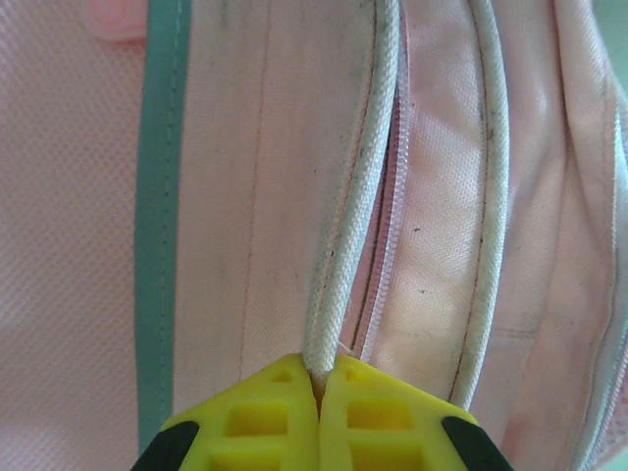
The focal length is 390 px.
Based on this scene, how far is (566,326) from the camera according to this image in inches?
4.84

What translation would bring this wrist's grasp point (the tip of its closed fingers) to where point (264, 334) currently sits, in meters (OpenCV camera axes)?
(-0.016, -0.006, 0.019)

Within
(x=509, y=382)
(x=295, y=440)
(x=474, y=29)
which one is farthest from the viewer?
(x=509, y=382)

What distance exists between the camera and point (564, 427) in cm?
12.3

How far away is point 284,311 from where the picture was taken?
0.359ft

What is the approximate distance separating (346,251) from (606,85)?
0.301 ft

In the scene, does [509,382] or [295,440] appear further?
[509,382]

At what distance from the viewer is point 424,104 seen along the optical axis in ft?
0.324

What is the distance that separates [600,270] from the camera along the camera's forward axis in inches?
4.60

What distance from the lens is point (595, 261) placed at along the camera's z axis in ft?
0.385

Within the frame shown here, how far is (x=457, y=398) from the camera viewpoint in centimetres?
10.6

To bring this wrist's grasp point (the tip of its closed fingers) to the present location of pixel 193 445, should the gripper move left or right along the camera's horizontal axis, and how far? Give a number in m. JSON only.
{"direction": "left", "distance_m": 0.020}

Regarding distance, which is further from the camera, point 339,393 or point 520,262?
point 520,262

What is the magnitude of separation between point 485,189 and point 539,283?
45 mm

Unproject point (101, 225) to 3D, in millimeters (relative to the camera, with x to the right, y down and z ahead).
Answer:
(-61, -3, 109)

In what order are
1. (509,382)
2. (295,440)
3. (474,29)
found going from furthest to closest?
(509,382) > (474,29) > (295,440)

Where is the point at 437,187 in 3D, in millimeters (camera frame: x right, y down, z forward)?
(32, -12, 101)

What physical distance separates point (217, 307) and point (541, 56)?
0.391ft

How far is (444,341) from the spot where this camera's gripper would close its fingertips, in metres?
0.037

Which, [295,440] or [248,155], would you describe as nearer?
[295,440]

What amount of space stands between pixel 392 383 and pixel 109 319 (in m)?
0.085

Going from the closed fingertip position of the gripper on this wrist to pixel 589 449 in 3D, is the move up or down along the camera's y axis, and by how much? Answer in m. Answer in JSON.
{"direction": "down", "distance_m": 0.033}

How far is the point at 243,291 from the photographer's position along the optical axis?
113 millimetres

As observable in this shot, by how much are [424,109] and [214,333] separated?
87 mm

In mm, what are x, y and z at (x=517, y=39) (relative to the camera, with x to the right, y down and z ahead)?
(57, -55, 107)

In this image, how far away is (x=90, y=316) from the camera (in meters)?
0.113

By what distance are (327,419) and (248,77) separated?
0.087 m
